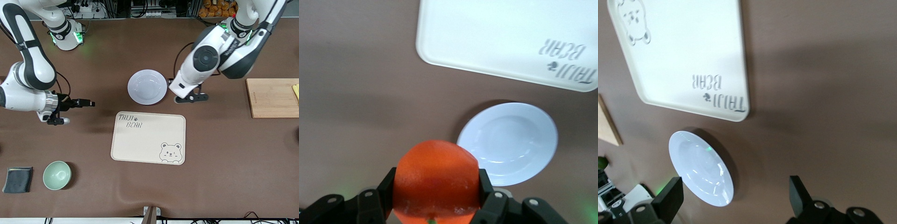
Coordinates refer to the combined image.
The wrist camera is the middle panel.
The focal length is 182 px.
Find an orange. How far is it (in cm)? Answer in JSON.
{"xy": [436, 172], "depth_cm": 12.0}
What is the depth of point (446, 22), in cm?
31.9
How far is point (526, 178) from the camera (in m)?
0.443
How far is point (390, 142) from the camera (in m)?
0.422
